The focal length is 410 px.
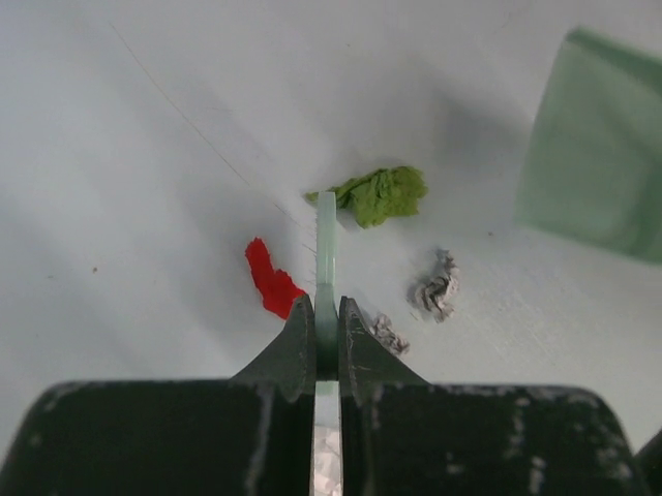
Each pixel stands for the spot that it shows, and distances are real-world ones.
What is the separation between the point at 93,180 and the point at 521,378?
414mm

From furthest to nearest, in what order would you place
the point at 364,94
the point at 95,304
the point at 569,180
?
the point at 364,94
the point at 95,304
the point at 569,180

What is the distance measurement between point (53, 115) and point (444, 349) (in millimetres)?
391

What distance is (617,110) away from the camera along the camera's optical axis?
0.28 m

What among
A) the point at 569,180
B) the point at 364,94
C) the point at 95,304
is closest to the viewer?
the point at 569,180

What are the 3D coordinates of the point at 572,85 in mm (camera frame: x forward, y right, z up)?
(281, 167, 117)

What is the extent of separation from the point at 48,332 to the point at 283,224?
0.21 meters

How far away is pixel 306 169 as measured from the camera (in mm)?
356

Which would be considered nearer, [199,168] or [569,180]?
[569,180]

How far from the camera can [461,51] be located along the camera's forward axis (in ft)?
1.24

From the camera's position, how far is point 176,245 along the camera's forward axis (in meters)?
0.34

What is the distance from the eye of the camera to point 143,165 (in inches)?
13.38

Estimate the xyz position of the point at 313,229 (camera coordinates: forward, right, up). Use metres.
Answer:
(0.354, -0.018, 0.019)

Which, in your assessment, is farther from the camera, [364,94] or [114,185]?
[364,94]

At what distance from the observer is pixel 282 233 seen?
0.35 m

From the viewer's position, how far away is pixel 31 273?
1.070 feet

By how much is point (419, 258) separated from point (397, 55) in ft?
0.62

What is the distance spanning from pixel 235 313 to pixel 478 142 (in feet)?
0.88

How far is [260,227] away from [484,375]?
241mm

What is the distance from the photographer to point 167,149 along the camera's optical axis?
343 mm

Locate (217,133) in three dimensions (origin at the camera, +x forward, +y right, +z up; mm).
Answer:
(348, -101, 102)

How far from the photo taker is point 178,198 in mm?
342

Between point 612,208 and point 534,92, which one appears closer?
point 612,208
